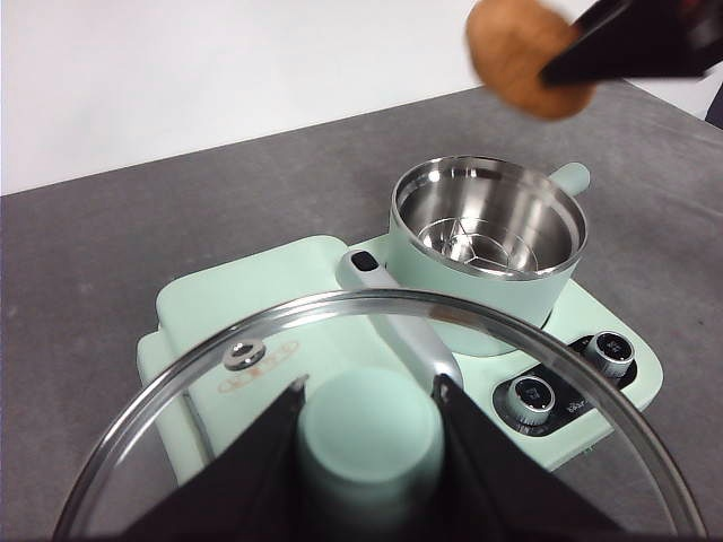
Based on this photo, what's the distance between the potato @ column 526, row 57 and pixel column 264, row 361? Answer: 24.9 cm.
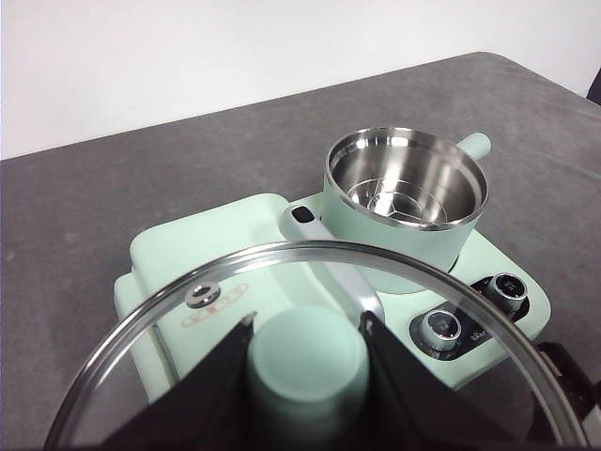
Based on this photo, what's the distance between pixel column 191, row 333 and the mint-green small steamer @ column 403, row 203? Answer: 27.9 cm.
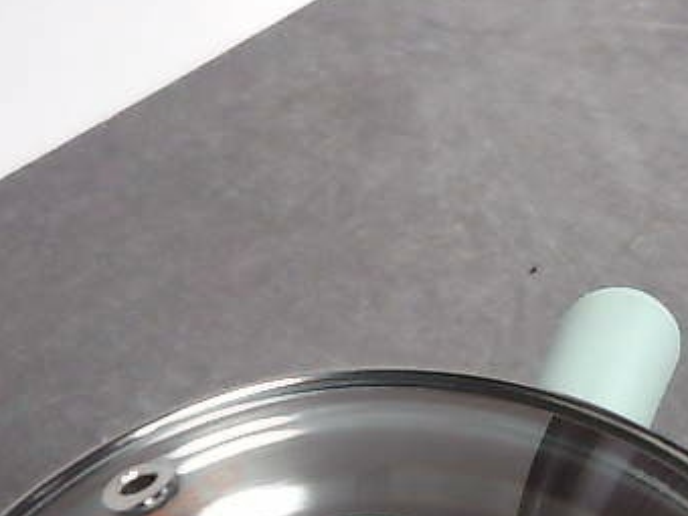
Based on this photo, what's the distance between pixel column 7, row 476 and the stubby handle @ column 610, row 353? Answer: 24.9 cm.
